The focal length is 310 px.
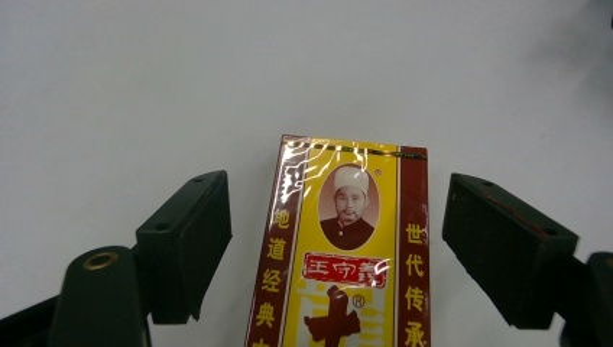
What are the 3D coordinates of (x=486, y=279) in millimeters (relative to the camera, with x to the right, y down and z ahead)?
(50, 29, 86)

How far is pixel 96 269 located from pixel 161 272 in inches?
0.48

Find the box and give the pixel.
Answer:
(347, 253)

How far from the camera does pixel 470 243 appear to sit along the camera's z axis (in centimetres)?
9.2

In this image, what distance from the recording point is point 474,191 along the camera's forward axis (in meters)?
0.090

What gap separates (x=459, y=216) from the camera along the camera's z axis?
9.9 cm

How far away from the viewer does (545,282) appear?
71 millimetres

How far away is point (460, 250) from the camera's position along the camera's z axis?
0.098 meters

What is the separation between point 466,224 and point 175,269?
81 mm

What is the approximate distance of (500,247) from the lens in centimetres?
8.0

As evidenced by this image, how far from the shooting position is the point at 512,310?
77 mm

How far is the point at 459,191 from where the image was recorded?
97 millimetres

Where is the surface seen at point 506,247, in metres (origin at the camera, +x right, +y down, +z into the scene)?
(0.050, 0.019, 0.078)
